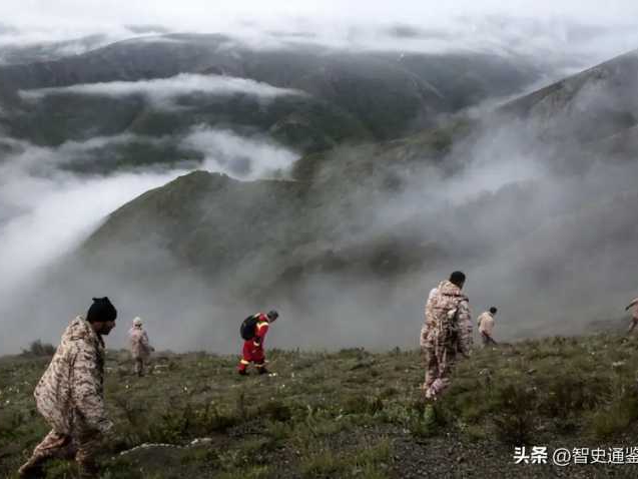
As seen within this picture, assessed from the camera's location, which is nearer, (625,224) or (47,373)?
(47,373)

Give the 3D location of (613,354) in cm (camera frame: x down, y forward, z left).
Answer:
(281, 1476, -721)

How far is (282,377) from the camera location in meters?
16.8

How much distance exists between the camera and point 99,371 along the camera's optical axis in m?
7.20

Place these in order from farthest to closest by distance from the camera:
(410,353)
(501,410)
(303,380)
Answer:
(410,353), (303,380), (501,410)

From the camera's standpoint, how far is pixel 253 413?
9.84m

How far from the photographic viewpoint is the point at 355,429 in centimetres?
866

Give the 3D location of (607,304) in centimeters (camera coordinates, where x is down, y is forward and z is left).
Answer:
(592, 5513, -2641)

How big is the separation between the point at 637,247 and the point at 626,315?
29589 mm

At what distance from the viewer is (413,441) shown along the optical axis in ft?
26.1

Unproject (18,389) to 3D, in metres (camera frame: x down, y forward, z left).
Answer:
(5.01, 19.70, 10.04)

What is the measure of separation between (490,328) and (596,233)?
61676 mm

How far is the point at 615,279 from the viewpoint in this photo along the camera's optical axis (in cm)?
6507

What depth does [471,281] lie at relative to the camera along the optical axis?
264 feet

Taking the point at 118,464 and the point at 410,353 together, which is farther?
the point at 410,353

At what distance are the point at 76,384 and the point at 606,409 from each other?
6820mm

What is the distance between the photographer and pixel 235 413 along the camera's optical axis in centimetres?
976

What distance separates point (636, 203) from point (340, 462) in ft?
274

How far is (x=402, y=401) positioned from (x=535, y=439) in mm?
2812

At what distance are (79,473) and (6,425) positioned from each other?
5602 mm

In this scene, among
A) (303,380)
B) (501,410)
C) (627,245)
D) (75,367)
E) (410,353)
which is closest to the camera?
(75,367)

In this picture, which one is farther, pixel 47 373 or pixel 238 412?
pixel 238 412

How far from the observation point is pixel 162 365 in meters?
23.0
